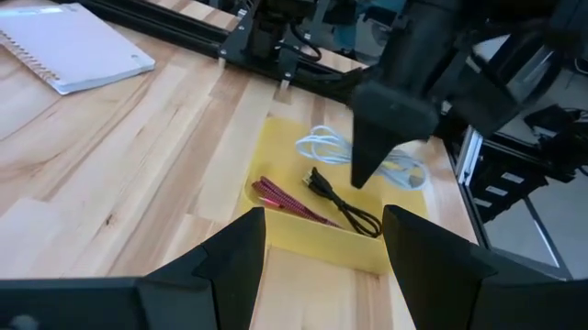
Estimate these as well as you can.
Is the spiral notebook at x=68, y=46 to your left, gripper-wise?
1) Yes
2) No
1

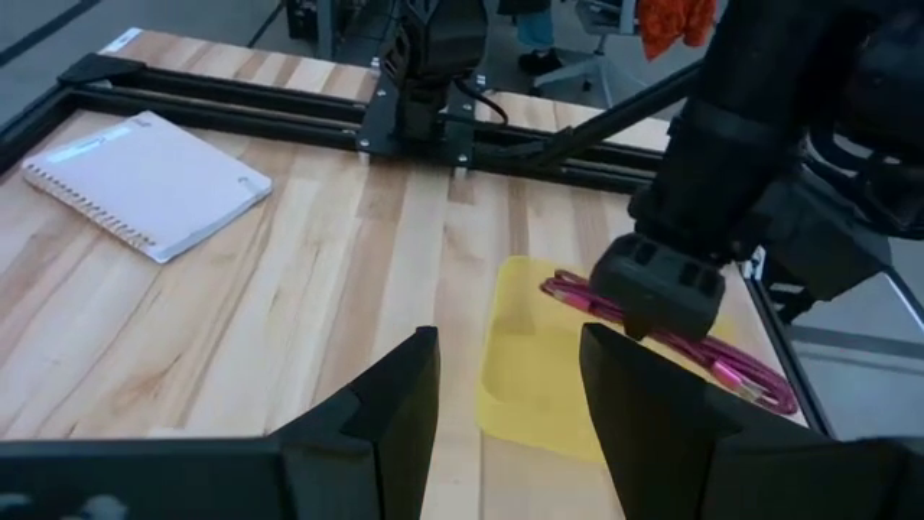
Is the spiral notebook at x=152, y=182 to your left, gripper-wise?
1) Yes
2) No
1

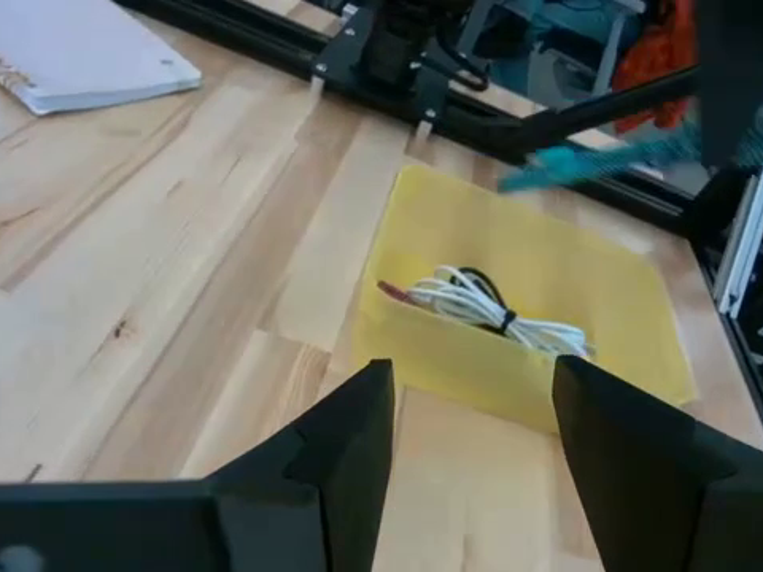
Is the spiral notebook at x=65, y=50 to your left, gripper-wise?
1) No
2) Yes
2

